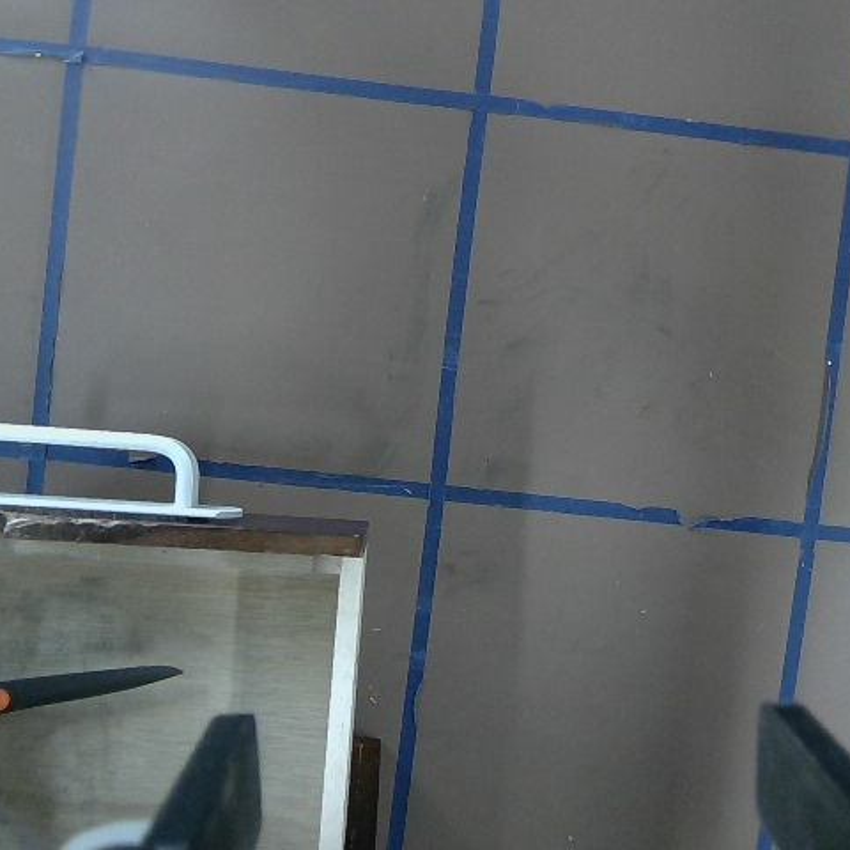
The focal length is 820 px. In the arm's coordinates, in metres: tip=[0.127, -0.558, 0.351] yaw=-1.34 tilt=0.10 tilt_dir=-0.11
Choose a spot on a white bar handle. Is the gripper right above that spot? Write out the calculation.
White bar handle: at (112, 441)
Going straight down, the gripper lands at: (445, 518)
Error right in the image ≈ -0.142 m
Error up in the image ≈ 0.054 m
Image right, in the arm's axes = (cos(yaw), sin(yaw)) = (cos(-1.34), sin(-1.34)) = (0.229, -0.973)
Image up, in the arm's axes = (-sin(yaw), cos(yaw)) = (0.973, 0.229)
Move = error right × image right + error up × image up = -0.142 × (0.229, -0.973) + 0.054 × (0.973, 0.229) = (0.020, 0.151) m
Target = tip + move = (0.127, -0.558) + (0.020, 0.151) = (0.147, -0.407) m
Length of the move = √(0.020² + 0.151²) = 0.152 m
Lined up (within 0.02 m)? 0.152 ≥ 0.02, so no
